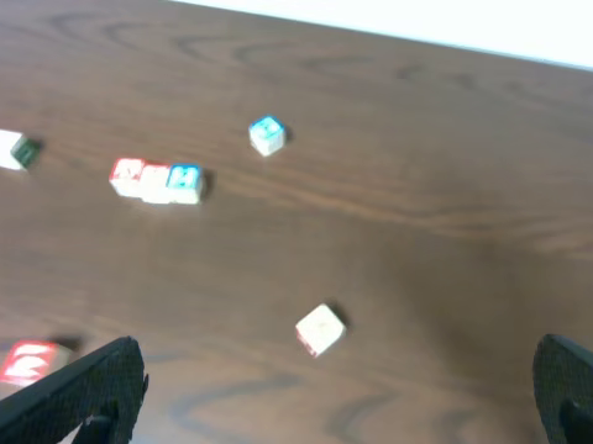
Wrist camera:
the block at (266, 130) horizontal side vs hand: left
the block at (266, 130) offset from the fingertips along pointing direction: 40 cm
